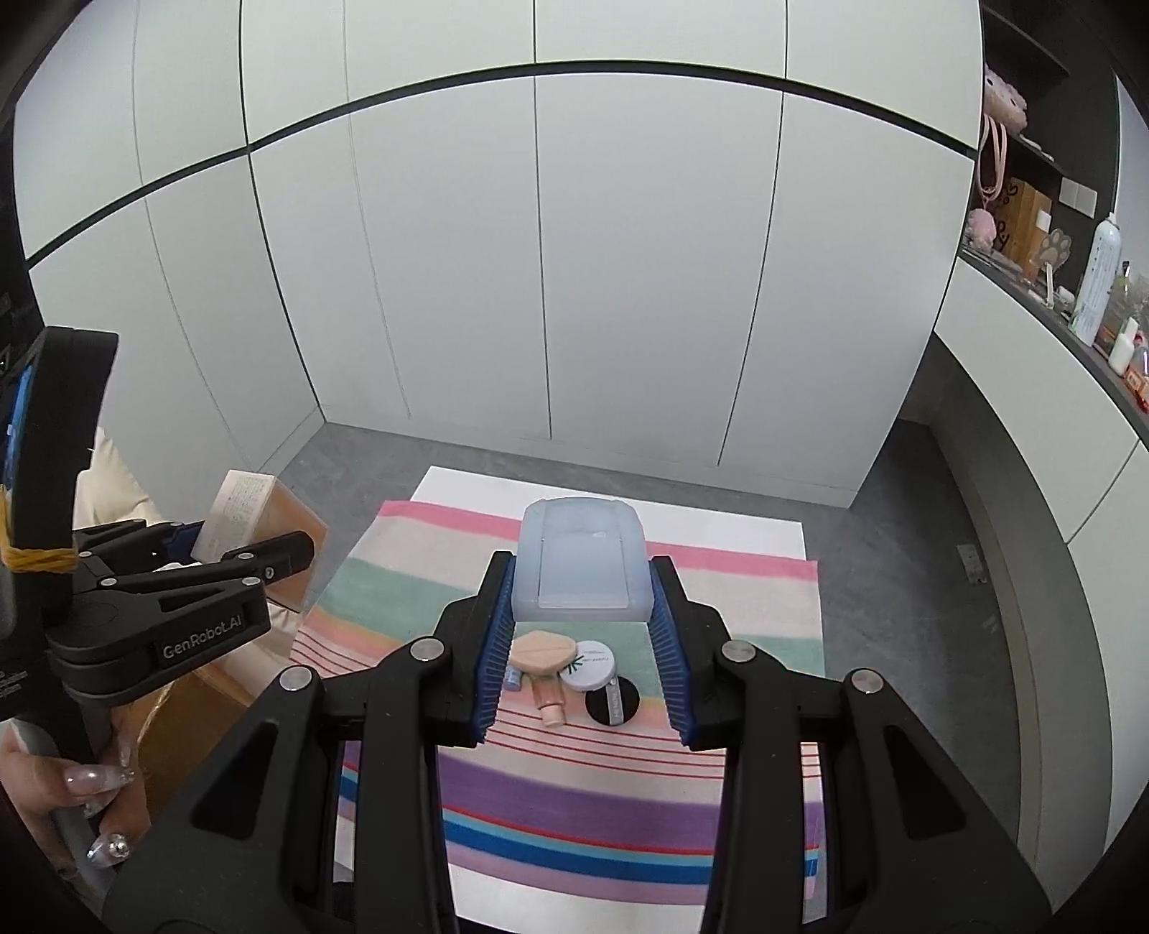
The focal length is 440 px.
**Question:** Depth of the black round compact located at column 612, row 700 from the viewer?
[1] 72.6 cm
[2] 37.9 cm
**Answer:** 2

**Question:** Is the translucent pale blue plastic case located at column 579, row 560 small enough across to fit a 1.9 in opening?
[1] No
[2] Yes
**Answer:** 2

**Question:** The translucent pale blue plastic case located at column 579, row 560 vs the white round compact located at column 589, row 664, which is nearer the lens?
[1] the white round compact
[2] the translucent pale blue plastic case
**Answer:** 2

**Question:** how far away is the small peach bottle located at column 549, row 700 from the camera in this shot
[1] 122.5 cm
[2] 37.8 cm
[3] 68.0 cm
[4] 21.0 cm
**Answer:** 2

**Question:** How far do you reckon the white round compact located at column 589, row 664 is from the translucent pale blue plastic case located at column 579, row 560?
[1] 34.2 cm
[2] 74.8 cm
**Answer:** 1

